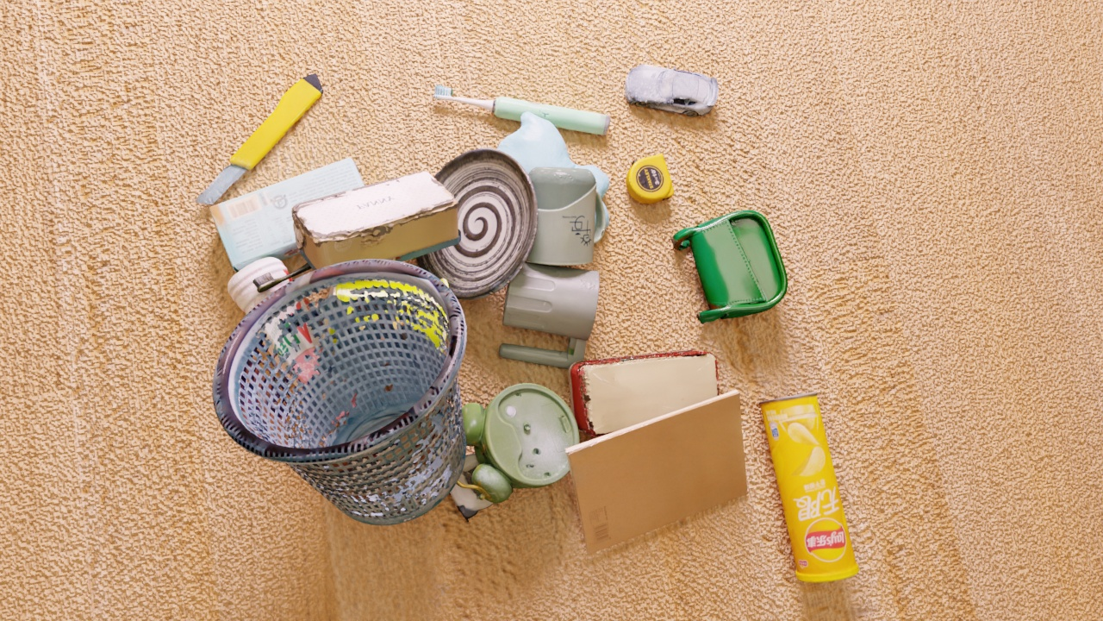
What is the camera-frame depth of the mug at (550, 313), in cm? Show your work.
Opposite edges: (555, 266), (543, 365)
Real span parallel to the image plane ~ 11.7 cm
Span in pixels = sqrt((555 - 543)**2 + (365 - 266)**2) = 100 px
Focal length ~ 790 px
Distance = focal length * real span / span in pixels = 790 * 11.7 / 100 = 92.4 cm
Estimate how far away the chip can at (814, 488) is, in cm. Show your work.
Opposite edges: (789, 397), (829, 581)
Real span parallel to the image plane ~ 22.4 cm
Span in pixels = sqrt((829 - 789)**2 + (581 - 397)**2) = 188 px
Distance = focal length * real span / span in pixels = 790 * 22.4 / 188 = 94.1 cm
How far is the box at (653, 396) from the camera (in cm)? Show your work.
Opposite edges: (572, 400), (718, 384)
Real span parallel to the image plane ~ 17.0 cm
Span in pixels = sqrt((718 - 572)**2 + (400 - 384)**2) = 147 px
Distance = focal length * real span / span in pixels = 790 * 17.0 / 147 = 91.4 cm
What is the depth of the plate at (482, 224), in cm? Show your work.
Opposite edges: (477, 149), (476, 298)
Real span parallel to the image plane ~ 17.3 cm
Span in pixels = sqrt((477 - 476)**2 + (298 - 149)**2) = 149 px
Distance = focal length * real span / span in pixels = 790 * 17.3 / 149 = 91.7 cm
